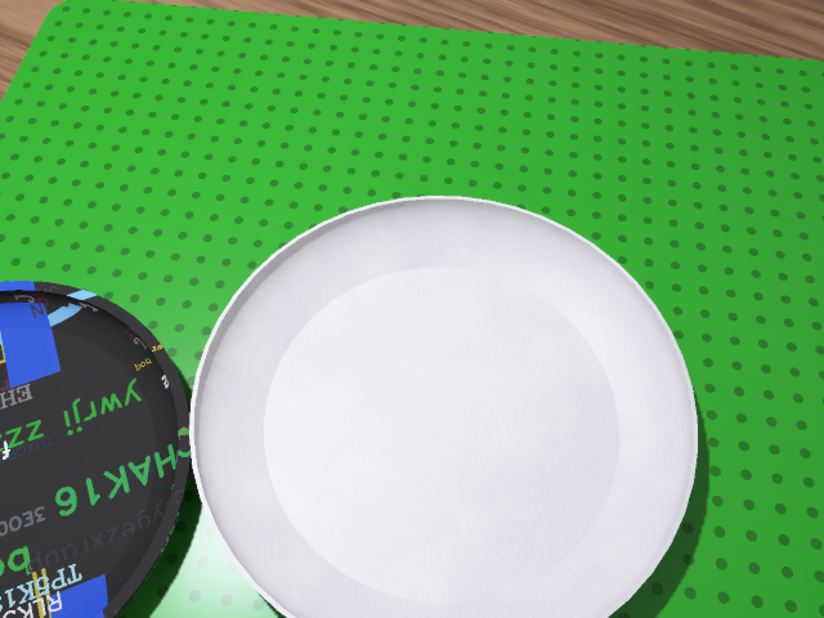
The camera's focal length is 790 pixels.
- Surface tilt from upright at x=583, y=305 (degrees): 61 deg
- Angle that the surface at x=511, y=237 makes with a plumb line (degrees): 50 deg
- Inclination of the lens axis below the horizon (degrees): 60 deg
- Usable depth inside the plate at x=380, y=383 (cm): 1.7 centimeters
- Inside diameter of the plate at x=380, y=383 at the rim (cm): 15.8 centimeters
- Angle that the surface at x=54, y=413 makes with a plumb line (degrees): 90 deg
